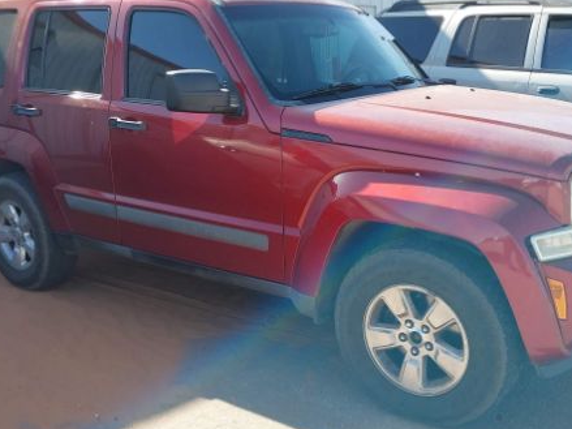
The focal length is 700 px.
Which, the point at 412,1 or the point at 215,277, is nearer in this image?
the point at 215,277

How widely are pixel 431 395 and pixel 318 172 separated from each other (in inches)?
45.5

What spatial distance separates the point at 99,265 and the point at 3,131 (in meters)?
1.31

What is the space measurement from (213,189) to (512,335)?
1.73m

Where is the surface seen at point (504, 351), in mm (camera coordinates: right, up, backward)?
(919, -574, -2906)

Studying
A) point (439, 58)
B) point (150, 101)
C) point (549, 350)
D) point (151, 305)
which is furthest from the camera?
point (439, 58)

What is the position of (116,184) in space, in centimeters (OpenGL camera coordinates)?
(-102, 18, -428)

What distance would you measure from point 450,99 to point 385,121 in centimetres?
69

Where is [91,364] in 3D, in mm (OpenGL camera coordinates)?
(-1090, -843, -4009)

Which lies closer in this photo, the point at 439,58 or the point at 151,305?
the point at 151,305

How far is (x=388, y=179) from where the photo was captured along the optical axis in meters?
3.13

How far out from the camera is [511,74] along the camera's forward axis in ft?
22.5

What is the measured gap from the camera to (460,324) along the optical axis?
117 inches

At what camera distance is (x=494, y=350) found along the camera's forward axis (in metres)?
2.92

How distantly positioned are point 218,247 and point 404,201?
4.05ft

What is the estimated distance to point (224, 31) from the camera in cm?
372

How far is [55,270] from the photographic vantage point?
4.98m

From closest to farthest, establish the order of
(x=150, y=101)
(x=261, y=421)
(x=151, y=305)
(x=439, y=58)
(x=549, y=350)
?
(x=549, y=350), (x=261, y=421), (x=150, y=101), (x=151, y=305), (x=439, y=58)

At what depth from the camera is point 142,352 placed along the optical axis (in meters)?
4.11

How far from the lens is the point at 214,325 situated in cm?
442

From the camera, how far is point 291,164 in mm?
3450

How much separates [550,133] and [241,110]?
1508mm

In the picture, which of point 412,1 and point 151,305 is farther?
point 412,1
